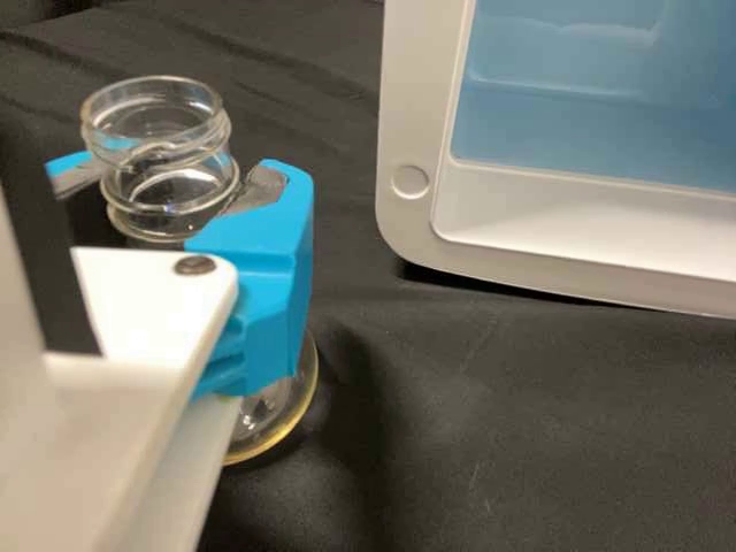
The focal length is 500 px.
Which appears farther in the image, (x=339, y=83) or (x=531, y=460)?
(x=339, y=83)

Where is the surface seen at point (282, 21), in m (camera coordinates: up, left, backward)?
(0.305, 0.097, -0.600)

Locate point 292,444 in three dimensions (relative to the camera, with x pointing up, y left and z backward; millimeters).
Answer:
(-71, 30, -214)

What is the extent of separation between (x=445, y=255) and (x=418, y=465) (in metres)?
0.111

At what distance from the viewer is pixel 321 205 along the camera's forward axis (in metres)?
0.341

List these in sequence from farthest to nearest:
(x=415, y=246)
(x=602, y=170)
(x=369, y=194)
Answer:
(x=369, y=194) > (x=602, y=170) > (x=415, y=246)

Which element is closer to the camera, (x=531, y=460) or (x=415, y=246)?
(x=531, y=460)

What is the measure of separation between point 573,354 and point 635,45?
0.799ft

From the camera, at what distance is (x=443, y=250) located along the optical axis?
0.880 ft

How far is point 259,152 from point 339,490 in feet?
0.892

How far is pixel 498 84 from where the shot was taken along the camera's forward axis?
0.397m

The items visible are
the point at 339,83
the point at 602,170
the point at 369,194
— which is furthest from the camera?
the point at 339,83

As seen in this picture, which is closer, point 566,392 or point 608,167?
point 566,392

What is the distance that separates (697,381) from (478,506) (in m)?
0.125

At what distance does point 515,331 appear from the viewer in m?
0.257

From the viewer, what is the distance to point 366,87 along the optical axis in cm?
47.0

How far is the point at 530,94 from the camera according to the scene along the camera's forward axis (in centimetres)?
38.8

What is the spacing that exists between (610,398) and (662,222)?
11.0 cm

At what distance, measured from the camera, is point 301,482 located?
0.202 m

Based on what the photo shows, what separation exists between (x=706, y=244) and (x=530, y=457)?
0.500ft

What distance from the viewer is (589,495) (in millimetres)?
199

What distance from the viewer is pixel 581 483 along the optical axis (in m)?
0.202

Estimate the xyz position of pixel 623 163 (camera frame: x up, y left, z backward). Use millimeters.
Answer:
(72, -164, -319)
